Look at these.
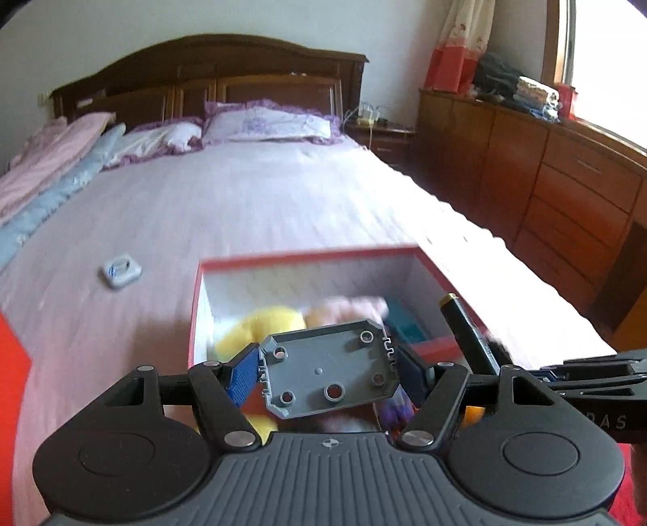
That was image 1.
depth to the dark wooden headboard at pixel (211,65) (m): 1.36
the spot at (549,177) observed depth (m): 1.04
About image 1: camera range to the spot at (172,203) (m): 0.69
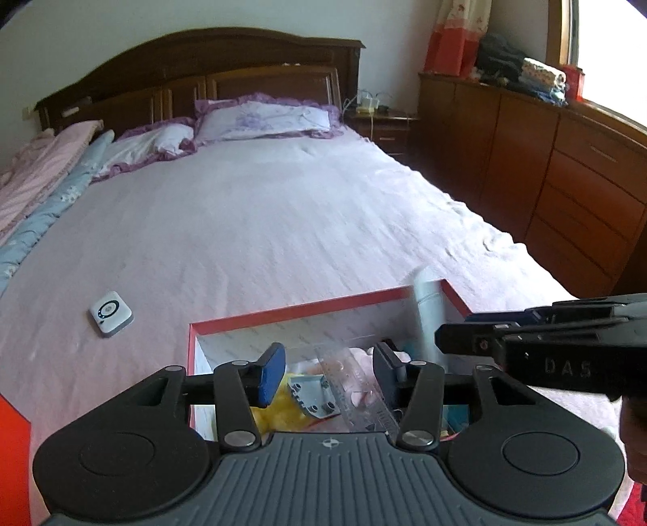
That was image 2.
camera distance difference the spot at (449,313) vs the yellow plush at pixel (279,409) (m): 0.09
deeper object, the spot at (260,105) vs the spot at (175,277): spot at (260,105)
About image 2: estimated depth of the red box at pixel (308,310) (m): 0.29
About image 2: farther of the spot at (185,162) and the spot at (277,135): spot at (277,135)
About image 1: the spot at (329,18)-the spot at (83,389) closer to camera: spot at (83,389)
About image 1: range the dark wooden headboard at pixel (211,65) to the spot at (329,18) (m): 0.79
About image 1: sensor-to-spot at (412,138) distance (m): 1.68
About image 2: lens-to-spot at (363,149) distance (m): 1.10
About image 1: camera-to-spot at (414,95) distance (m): 1.82
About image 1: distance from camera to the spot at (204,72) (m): 1.38
